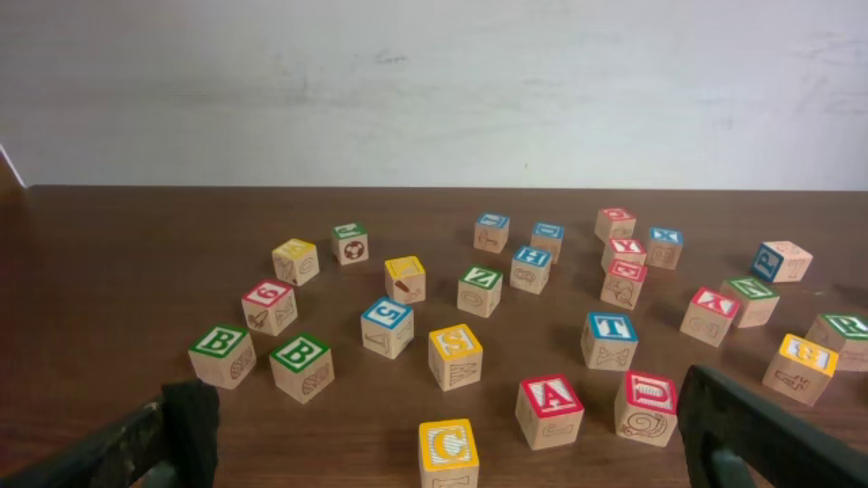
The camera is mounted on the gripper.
1. If a scanner bar swept this photo starting at its right side, which would it pass over sooner, the block located at column 800, row 372 or the cube located at column 549, row 411?
the block
2. If a detector's box slid from the cube located at column 549, row 411 onto the block located at column 800, row 372 by mistake, did it slide right or left?
right
